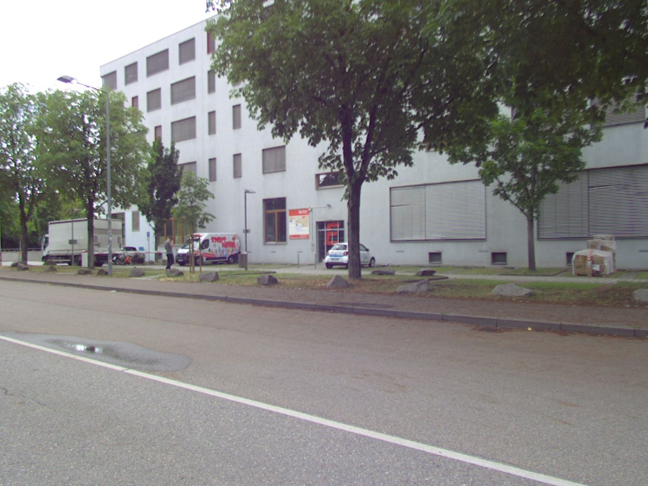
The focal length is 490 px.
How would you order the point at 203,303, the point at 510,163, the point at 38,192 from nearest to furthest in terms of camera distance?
the point at 203,303
the point at 510,163
the point at 38,192

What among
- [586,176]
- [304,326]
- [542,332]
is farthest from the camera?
[586,176]

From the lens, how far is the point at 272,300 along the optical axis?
1232 centimetres

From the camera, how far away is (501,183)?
83.2ft

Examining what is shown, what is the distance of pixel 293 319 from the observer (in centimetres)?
1020

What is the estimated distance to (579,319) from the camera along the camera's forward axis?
911 cm

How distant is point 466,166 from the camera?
29.6 meters

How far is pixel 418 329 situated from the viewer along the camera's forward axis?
8.89 metres

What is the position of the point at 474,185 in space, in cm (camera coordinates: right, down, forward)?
(848, -321, 2948)

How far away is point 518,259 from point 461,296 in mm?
17301

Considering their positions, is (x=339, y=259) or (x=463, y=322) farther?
(x=339, y=259)

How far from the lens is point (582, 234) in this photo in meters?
26.6

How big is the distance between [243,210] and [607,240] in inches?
965

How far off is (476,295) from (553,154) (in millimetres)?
12721

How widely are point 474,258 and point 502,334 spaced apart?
2162 cm

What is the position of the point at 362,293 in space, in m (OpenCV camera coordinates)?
(1.00, 1.35, 13.57)

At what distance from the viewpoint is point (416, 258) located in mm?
31221

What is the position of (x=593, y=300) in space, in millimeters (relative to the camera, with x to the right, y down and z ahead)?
(5574, 1176, 11049)

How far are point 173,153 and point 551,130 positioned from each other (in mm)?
27632

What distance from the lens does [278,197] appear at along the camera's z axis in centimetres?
3705

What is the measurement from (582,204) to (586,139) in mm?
3162

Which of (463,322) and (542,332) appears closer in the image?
(542,332)

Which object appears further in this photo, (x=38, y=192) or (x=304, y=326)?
(x=38, y=192)
